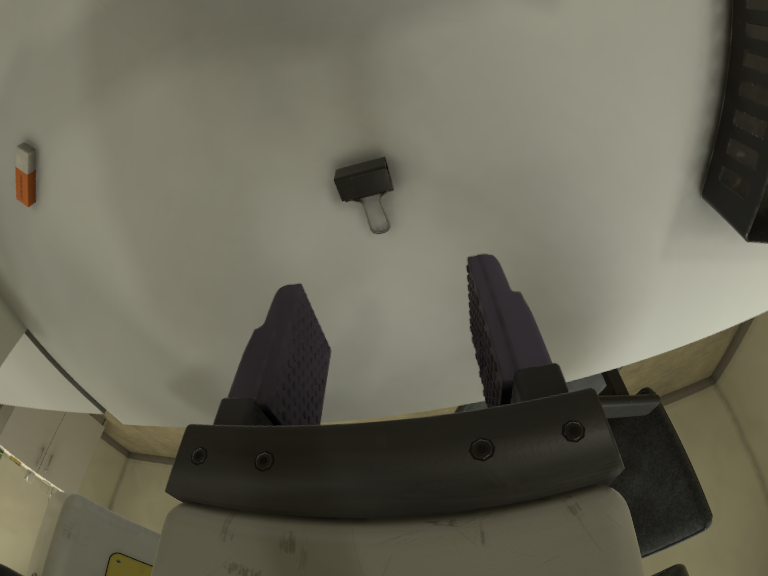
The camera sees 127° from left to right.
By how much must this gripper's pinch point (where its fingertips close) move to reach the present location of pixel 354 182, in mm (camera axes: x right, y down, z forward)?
(-20, -71, 68)

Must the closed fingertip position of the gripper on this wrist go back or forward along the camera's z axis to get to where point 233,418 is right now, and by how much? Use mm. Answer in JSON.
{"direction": "back", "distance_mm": 53}

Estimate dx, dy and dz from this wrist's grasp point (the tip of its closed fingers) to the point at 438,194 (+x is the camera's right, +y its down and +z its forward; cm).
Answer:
(3.3, -6.9, 8.9)

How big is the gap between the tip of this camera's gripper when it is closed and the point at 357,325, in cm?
16.9

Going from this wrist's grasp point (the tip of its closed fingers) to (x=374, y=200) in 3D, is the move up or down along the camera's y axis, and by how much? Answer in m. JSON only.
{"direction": "up", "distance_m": 0.066}

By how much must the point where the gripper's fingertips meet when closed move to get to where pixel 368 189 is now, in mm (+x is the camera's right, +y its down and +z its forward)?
(-12, -67, 72)

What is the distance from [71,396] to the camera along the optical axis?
1.417ft

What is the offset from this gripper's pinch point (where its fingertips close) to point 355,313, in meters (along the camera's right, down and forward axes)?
(-0.027, 0.013, 0.156)

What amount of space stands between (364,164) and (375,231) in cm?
5.0

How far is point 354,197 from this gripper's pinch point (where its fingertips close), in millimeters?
101

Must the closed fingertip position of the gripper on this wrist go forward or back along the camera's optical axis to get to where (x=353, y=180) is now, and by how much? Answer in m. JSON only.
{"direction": "forward", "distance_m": 0.067}

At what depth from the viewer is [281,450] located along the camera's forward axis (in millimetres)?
64

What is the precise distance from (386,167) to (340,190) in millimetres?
32

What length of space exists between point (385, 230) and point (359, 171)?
5.0 centimetres

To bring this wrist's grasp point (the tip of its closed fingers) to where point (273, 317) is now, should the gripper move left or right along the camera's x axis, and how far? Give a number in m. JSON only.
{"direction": "left", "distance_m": 0.039}

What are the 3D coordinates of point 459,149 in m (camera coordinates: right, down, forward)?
(0.047, -0.086, 0.200)

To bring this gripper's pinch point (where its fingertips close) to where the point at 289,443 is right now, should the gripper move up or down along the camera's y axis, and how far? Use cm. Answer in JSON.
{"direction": "down", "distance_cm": 2.4}

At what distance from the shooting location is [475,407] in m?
0.891

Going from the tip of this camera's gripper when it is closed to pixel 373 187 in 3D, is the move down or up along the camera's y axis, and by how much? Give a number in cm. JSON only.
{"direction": "up", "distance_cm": 6.8}

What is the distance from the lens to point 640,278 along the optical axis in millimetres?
258
